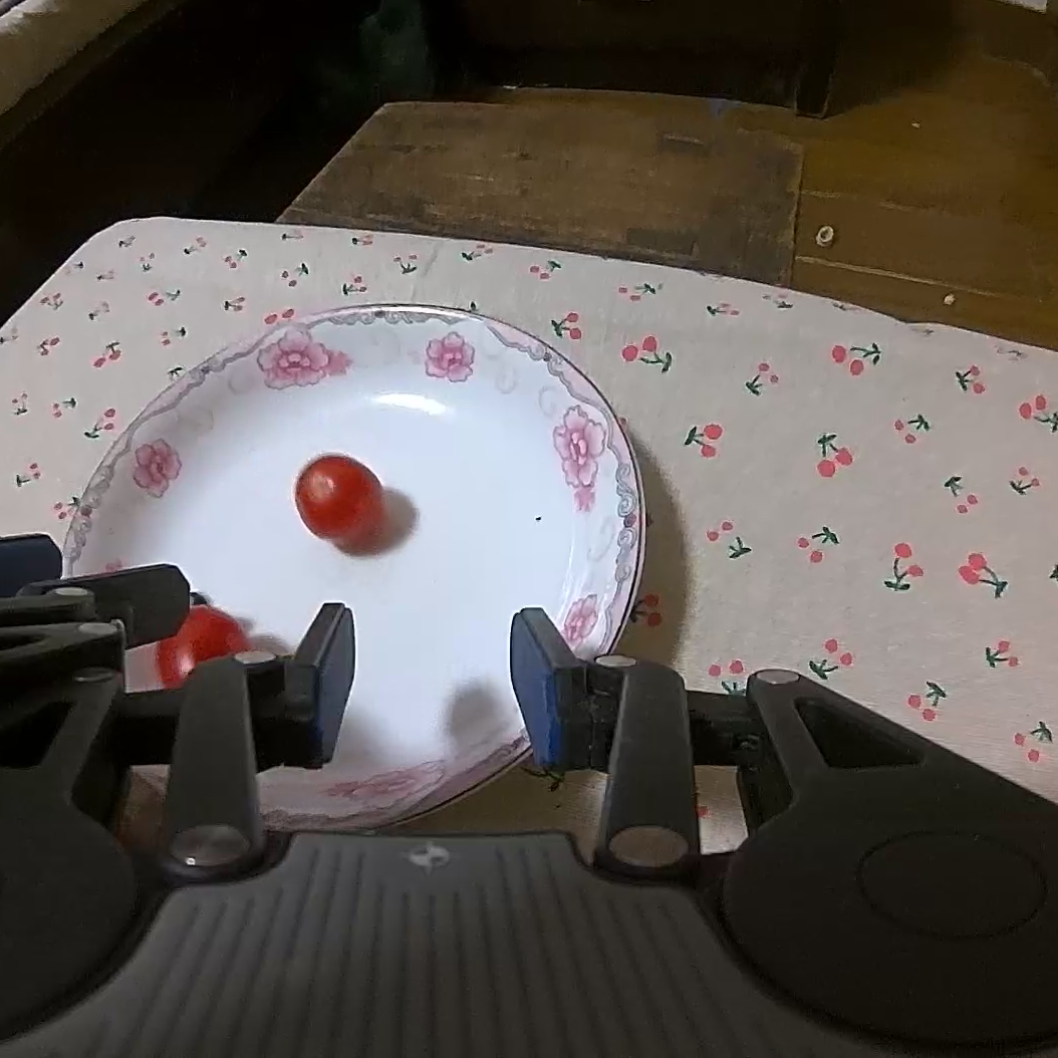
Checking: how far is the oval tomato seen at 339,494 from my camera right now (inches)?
approximately 9.2 inches

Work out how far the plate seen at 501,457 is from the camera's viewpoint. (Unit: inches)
approximately 9.9 inches

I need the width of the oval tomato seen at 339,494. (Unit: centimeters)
approximately 2.8 centimeters

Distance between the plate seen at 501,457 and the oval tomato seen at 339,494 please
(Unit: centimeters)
approximately 5.6 centimeters

